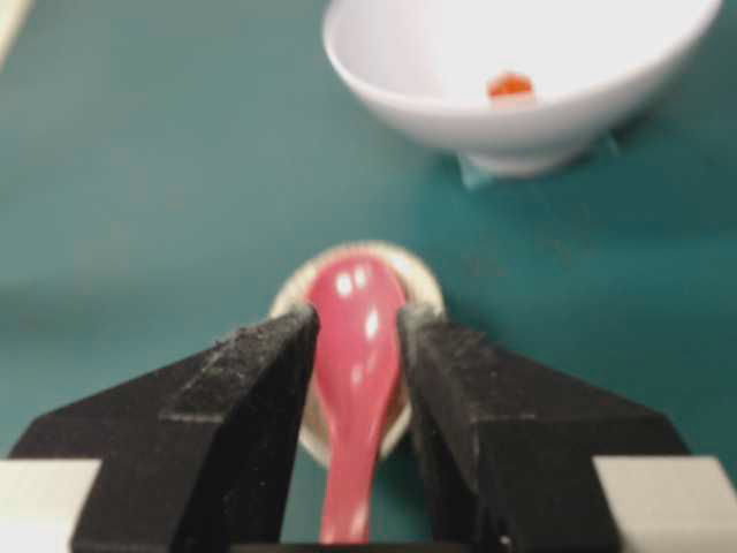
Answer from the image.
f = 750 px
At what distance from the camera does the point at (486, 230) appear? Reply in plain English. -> Somewhere near 0.297 meters.
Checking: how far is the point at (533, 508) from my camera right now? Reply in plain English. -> Its depth is about 0.075 meters.
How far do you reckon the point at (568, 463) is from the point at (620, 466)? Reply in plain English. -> I'd say 0.005 meters.
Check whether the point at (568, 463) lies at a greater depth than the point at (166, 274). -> No
